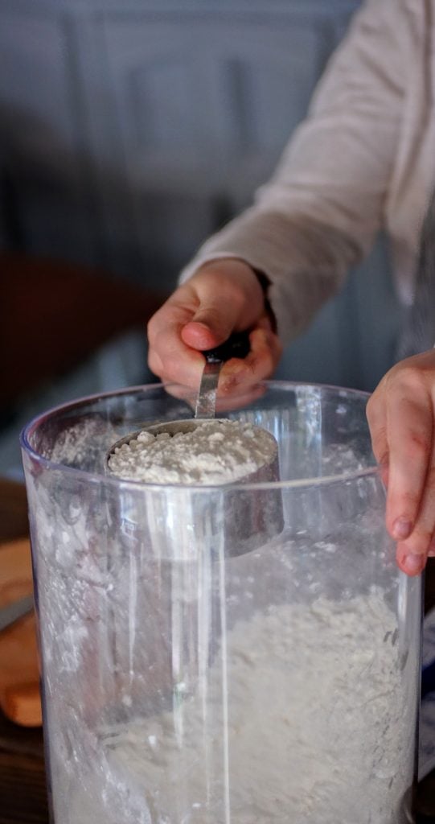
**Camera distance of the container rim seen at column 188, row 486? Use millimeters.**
694 millimetres

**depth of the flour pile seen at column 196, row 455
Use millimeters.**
750 millimetres

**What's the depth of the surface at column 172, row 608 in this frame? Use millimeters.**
706 millimetres

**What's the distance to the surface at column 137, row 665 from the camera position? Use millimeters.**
723 millimetres

